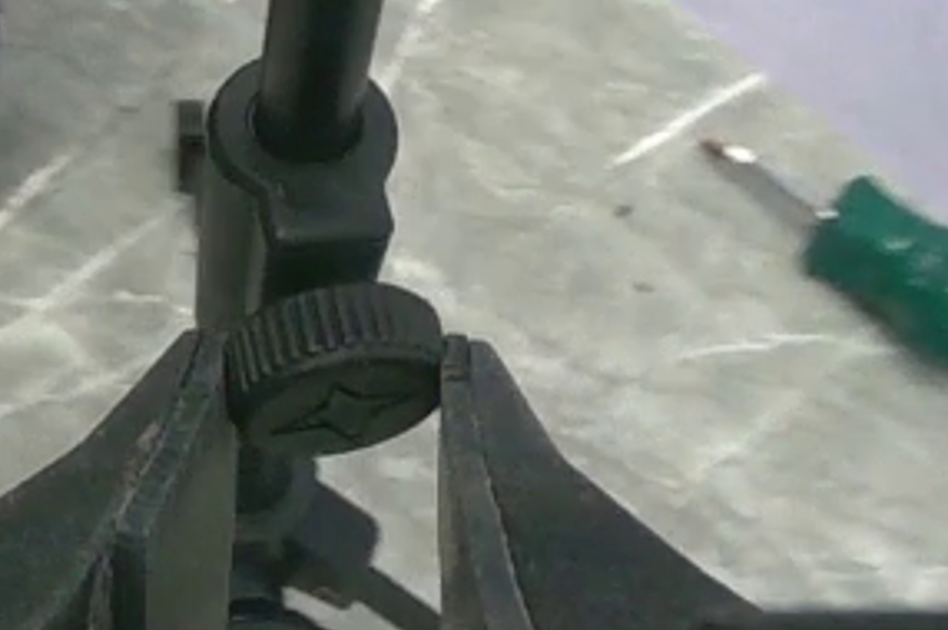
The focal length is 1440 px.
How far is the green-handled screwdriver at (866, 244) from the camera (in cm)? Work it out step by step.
Actual size: about 2.7 cm
Edges: (835, 286), (899, 201)
Size in pixels = sqrt((899 - 835)^2 + (286 - 201)^2) = 106 px
Distance = focal length * actual size / size in pixels = 1440 * 2.7 / 106 = 36.7 cm
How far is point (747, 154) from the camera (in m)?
0.39
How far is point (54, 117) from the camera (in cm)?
32.3
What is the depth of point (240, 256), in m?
0.15
